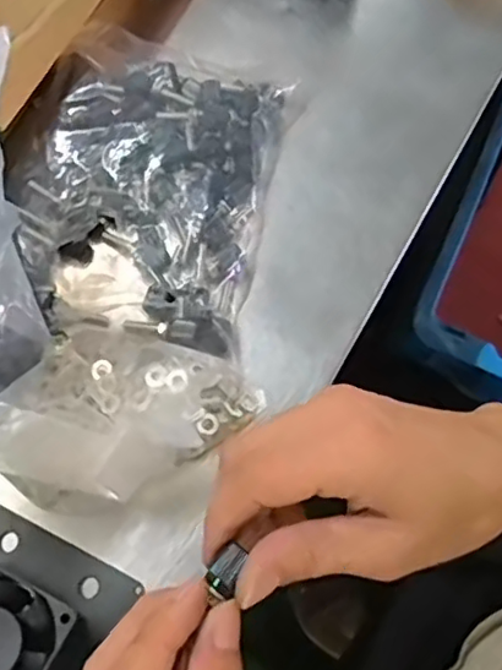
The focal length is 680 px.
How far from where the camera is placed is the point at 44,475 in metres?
0.320

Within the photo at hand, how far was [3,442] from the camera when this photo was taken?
0.308 metres

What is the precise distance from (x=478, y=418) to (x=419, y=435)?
5.2cm

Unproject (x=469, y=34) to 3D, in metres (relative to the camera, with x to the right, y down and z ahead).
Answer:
(0.156, -0.214, 0.477)

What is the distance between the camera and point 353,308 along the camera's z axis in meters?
0.400

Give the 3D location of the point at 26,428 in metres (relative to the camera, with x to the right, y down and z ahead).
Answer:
(-0.102, 0.041, 0.313)

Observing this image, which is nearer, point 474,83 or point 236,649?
point 236,649

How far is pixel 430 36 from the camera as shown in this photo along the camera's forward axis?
47.2 centimetres

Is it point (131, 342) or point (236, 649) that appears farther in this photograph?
point (131, 342)

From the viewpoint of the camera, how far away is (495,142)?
25.07 inches

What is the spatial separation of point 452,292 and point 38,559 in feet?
1.967

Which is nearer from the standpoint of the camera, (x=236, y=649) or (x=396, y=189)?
(x=236, y=649)

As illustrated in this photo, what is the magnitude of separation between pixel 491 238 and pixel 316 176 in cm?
48.3

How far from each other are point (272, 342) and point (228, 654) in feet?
0.598

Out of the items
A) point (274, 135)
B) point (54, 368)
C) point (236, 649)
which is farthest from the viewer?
point (274, 135)

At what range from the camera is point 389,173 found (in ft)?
1.420

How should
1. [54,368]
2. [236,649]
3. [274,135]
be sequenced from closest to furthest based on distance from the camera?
[236,649] < [54,368] < [274,135]

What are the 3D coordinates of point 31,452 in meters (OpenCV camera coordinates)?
(-0.100, 0.053, 0.315)

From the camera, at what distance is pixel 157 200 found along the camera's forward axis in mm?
407

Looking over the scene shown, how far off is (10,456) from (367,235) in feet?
0.785

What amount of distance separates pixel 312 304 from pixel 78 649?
21.7 cm

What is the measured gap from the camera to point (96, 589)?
0.348 metres

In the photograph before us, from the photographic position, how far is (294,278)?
410mm
